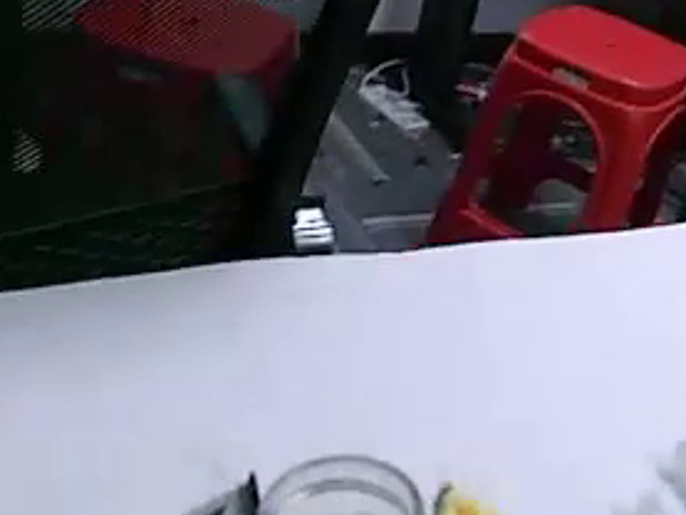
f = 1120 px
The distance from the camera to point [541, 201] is 199.7 centimetres.
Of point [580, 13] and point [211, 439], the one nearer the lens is point [211, 439].
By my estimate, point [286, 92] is 58.0 centimetres from the camera.
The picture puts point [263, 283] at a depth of 49.1 centimetres.
